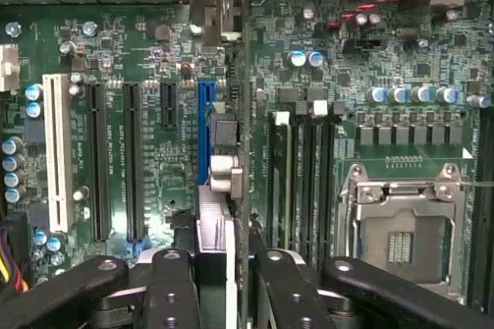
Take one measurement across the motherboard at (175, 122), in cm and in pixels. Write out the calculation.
True span ~ 27.3 cm
Edges: (3, 115), (478, 137)
Apparent span = sqrt((478 - 3)**2 + (137 - 115)**2) = 476 px
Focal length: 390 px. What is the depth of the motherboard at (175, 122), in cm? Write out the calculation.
Distance = focal length * true span / apparent span = 390 * 27.3 / 476 = 22.4 cm
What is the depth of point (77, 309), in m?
0.090
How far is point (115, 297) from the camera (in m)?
0.096
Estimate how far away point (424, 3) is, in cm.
19.0
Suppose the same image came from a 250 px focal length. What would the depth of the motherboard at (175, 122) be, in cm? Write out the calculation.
Distance = focal length * true span / apparent span = 250 * 27.3 / 476 = 14.3 cm
